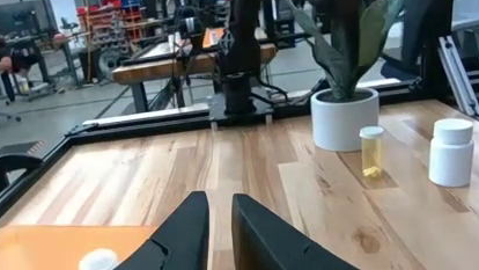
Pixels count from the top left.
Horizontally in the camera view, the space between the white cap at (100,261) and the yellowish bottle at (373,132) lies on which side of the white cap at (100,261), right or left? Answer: right
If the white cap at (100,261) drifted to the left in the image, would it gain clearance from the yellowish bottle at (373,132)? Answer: yes
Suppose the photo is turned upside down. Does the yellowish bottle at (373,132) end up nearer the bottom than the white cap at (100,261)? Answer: yes
